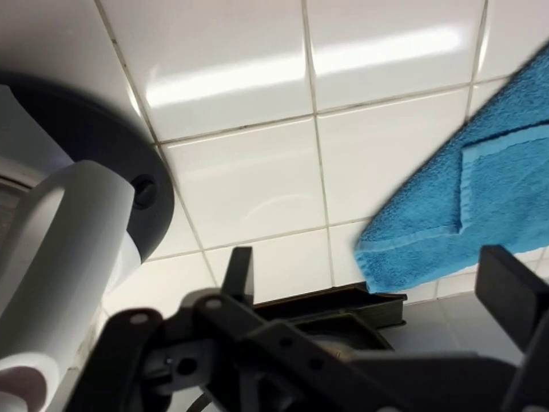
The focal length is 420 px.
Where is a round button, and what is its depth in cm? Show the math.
Pixel: (144, 192)
Edges: (143, 174), (145, 208)
Apparent span = sqrt((145 - 143)^2 + (208 - 174)^2) = 34 px
Physical span ≈ 2.3 cm
Distance from the camera = focal length * physical span / apparent span = 420 * 2.3 / 34 = 28.4 cm
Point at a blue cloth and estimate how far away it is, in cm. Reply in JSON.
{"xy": [537, 171], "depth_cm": 34.0}
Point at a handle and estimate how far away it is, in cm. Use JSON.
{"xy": [64, 252], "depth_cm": 17.3}
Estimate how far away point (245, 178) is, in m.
0.323
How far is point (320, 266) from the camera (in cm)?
40.7
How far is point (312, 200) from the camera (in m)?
0.347
